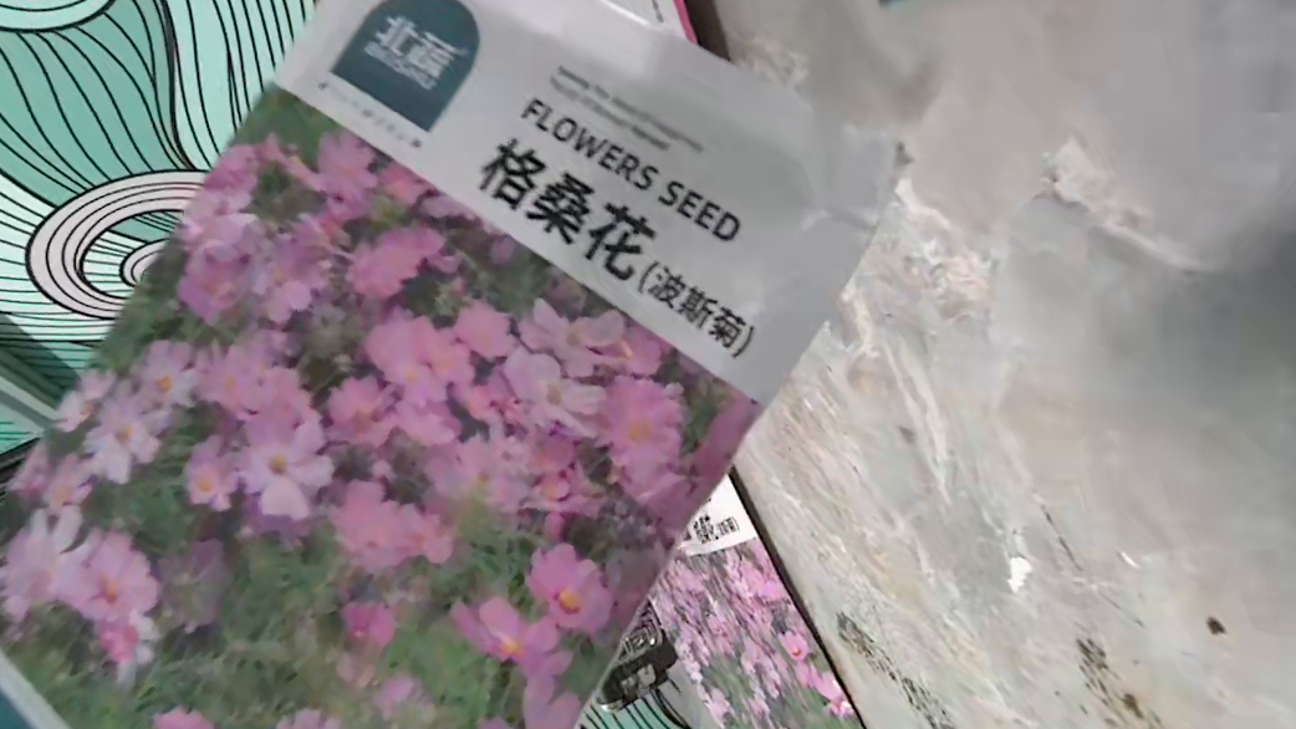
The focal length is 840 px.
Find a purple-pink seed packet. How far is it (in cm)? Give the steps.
Location: (393, 393)
Edges: (125, 306), (639, 609)
Span in pixels = √((639 − 125)² + (609 − 306)²) = 597 px
Actual span ≈ 10.5 cm
Depth = focal length × actual span / span in pixels = 840 × 10.5 / 597 = 14.8 cm
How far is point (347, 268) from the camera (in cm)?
14.4
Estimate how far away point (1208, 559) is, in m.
0.114
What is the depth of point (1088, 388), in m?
0.122
